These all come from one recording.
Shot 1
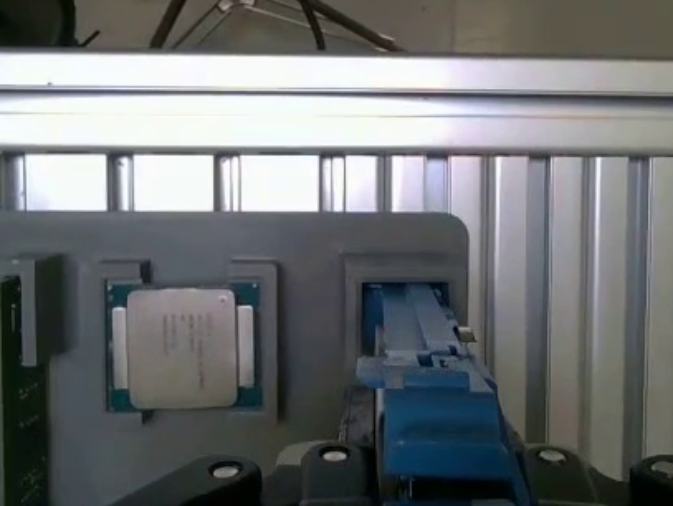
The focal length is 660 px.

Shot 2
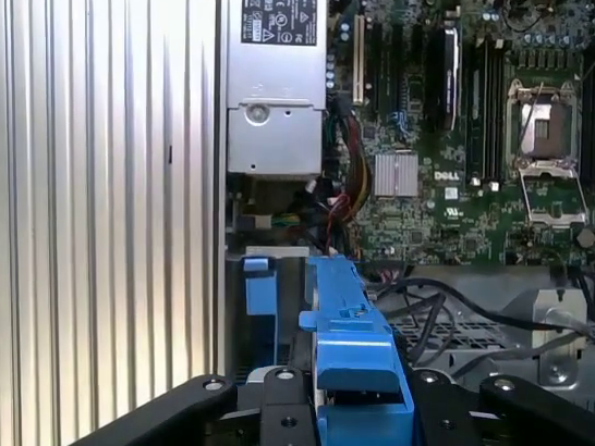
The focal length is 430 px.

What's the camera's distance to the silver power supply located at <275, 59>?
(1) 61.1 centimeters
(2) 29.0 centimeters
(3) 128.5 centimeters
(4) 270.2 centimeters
2
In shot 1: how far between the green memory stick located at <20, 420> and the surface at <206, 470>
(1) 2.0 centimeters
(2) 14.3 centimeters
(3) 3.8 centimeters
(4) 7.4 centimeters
2
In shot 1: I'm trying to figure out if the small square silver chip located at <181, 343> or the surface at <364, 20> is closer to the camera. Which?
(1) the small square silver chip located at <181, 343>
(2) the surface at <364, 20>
1
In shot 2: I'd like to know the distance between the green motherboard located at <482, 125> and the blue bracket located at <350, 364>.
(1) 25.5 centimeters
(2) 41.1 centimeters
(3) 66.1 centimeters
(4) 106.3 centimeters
2
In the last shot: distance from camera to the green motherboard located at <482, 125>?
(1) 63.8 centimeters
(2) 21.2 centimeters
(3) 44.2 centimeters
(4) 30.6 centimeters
3
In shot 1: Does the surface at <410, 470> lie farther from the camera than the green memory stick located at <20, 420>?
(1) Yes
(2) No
2
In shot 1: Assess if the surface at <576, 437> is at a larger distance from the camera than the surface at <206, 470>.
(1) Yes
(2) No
1
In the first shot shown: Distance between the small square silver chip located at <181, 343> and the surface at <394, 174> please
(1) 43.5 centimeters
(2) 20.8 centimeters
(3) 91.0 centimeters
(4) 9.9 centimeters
4
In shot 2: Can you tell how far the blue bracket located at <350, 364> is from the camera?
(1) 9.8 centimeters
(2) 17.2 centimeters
1
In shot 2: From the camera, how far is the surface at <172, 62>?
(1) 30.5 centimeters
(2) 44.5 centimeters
2
